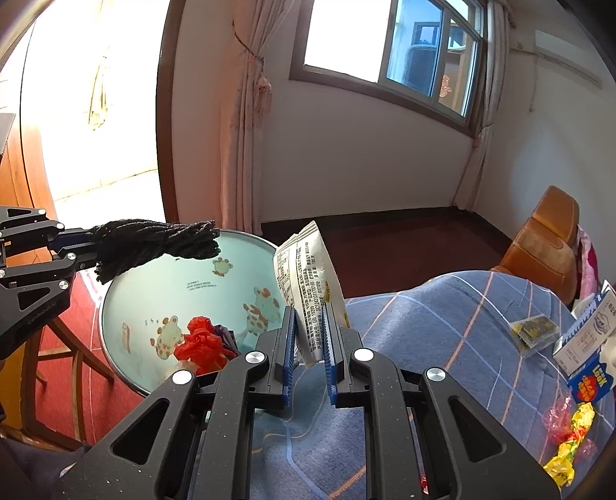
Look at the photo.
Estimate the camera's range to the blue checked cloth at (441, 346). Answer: From where the picture was taken, the blue checked cloth at (441, 346) is about 17.5 centimetres away.
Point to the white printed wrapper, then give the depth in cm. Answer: (308, 276), 13.2 centimetres
